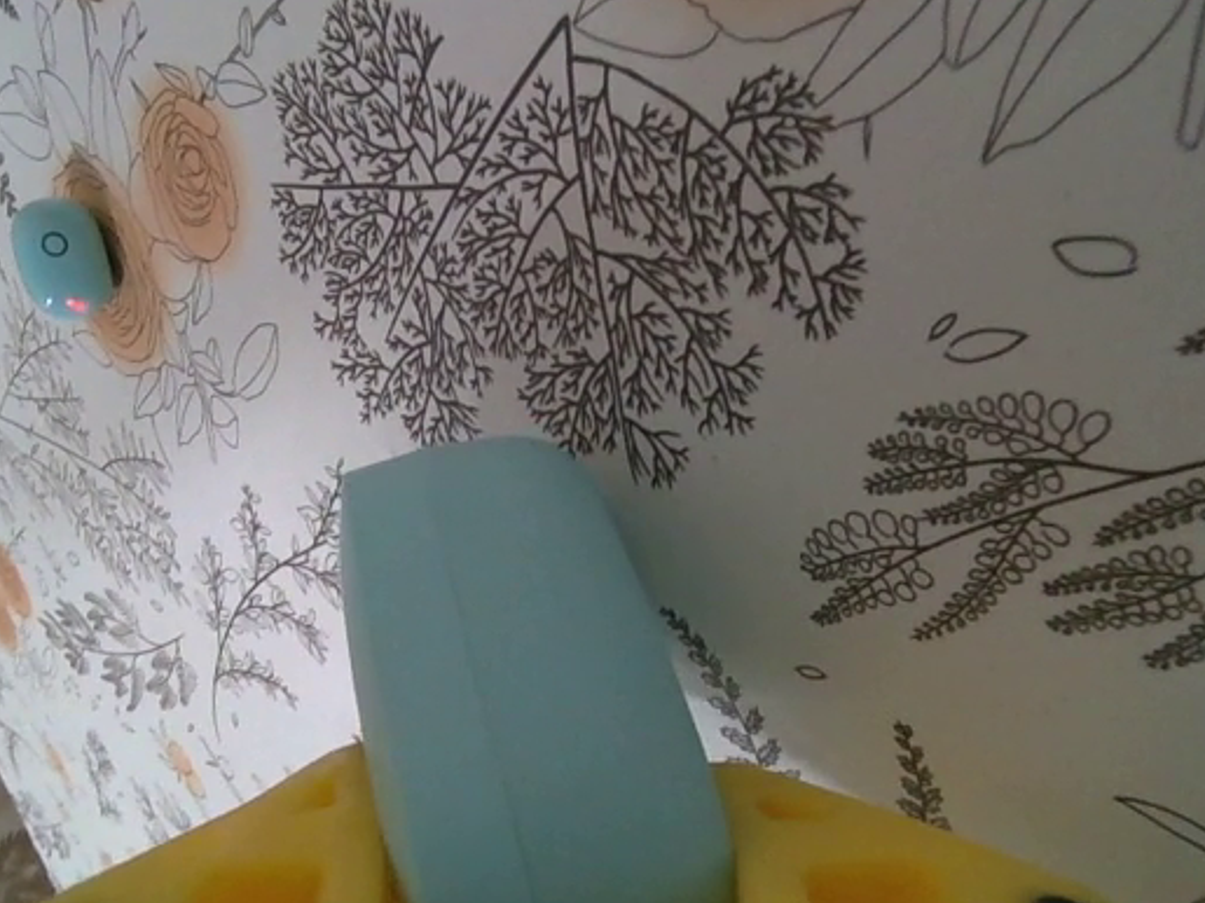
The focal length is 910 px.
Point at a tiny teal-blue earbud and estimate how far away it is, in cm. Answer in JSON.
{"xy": [66, 260], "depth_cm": 16.0}
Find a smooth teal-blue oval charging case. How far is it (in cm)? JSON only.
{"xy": [527, 728], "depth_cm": 7.4}
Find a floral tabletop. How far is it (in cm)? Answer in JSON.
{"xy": [960, 260], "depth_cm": 7.2}
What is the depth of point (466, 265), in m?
0.109
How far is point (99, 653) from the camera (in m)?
0.262
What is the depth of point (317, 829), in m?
0.076
